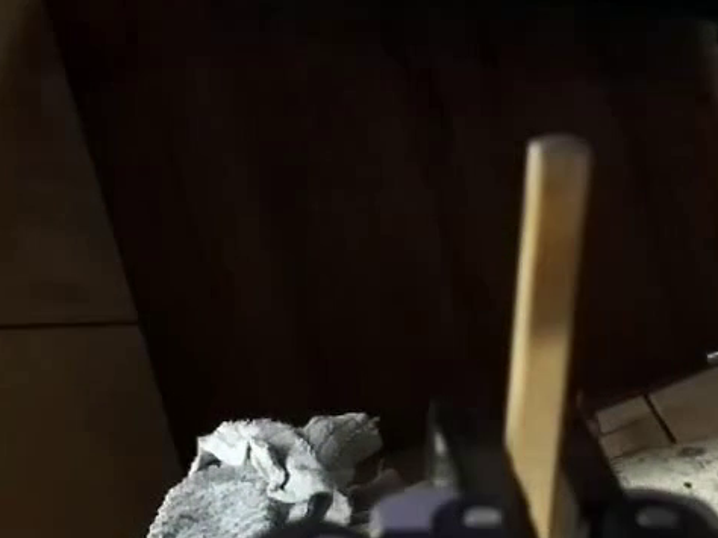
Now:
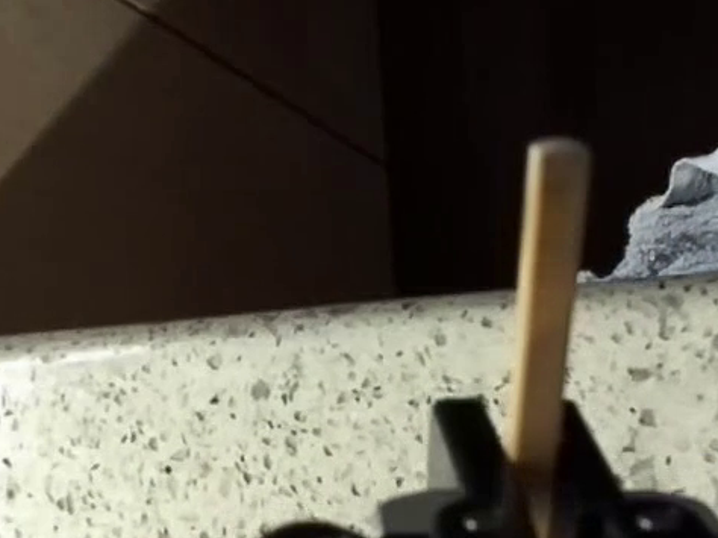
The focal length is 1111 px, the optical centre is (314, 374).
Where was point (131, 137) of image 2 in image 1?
out of view
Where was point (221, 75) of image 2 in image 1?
out of view
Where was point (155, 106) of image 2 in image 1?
out of view
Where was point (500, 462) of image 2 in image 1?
on the gripper
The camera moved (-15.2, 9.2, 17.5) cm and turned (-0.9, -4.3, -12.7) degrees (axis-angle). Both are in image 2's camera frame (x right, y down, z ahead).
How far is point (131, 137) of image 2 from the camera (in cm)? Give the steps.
Match in image 1: out of view, so can't triangulate
Depth by eye ~ 56.8 cm
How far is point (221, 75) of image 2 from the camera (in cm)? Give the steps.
Match in image 1: out of view, so can't triangulate
Depth by eye ~ 69.1 cm
